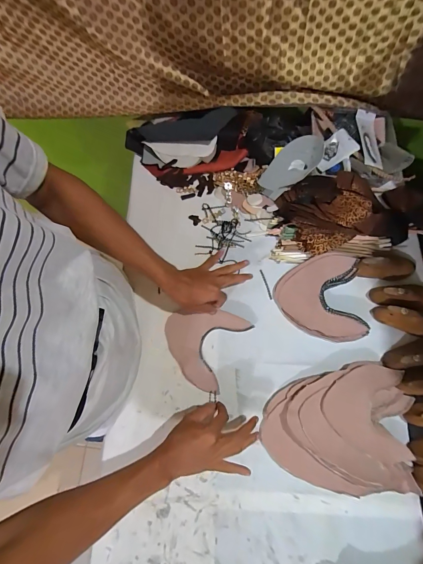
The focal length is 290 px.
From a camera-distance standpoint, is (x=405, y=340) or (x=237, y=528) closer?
(x=237, y=528)

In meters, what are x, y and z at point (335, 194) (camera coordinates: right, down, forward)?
(0.276, -0.197, 0.655)

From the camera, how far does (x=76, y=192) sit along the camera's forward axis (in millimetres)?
420

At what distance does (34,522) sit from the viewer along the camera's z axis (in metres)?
0.36

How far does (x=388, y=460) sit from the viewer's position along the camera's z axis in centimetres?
55.9

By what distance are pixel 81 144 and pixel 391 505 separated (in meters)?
1.21

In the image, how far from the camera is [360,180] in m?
0.67

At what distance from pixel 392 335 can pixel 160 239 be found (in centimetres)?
54.6

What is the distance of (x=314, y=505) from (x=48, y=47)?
1152 mm

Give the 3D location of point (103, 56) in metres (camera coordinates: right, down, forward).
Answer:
(-0.271, -0.570, 0.691)

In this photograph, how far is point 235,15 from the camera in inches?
22.87

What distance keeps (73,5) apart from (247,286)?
698 mm

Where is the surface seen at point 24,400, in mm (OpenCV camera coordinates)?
(-172, 108, 272)

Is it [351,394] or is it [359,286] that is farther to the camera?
[359,286]

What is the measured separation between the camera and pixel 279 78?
2.224 ft

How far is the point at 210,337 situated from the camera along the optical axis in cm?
63.2

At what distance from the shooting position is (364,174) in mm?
668

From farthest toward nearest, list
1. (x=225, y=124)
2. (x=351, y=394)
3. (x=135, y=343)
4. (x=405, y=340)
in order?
(x=225, y=124), (x=405, y=340), (x=351, y=394), (x=135, y=343)

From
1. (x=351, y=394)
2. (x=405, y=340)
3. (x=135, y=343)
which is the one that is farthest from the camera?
(x=405, y=340)

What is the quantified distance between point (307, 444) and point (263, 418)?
82 millimetres

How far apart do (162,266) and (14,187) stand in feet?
0.86

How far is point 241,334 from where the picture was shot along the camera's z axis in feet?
2.10
